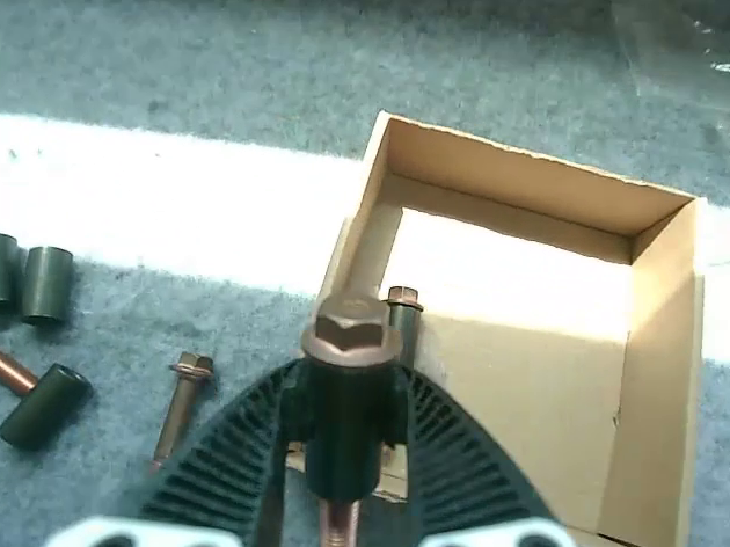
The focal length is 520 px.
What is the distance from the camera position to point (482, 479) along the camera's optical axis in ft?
0.282

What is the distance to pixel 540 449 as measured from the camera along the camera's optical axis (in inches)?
9.35

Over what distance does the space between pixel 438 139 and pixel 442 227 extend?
4.9 centimetres

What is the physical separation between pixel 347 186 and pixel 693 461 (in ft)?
0.643

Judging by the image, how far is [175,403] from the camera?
22.7 cm

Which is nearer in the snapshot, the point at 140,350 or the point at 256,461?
the point at 256,461

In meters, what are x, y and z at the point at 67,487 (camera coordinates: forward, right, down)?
(0.222, -0.124, 0.090)

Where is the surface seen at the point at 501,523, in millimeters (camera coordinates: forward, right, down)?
(77, 20, 37)

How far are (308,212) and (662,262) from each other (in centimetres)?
17.3

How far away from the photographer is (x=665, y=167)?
0.969 feet

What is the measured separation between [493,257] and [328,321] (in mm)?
176

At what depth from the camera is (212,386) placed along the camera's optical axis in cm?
23.8

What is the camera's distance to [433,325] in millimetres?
253

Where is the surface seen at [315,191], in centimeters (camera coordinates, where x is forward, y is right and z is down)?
(27.6, -2.6, -4.3)

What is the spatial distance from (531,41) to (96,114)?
0.838 feet

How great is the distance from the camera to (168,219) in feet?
0.868

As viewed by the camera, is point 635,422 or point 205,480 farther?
point 635,422

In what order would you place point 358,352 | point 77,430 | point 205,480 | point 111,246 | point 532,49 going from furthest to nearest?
point 532,49
point 111,246
point 77,430
point 358,352
point 205,480

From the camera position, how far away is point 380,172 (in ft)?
0.841

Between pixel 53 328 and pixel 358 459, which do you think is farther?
pixel 53 328

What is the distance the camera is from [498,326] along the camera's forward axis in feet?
0.837

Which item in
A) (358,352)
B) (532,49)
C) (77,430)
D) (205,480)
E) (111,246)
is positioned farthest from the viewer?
(532,49)

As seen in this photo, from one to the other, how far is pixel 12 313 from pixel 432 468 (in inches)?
9.16
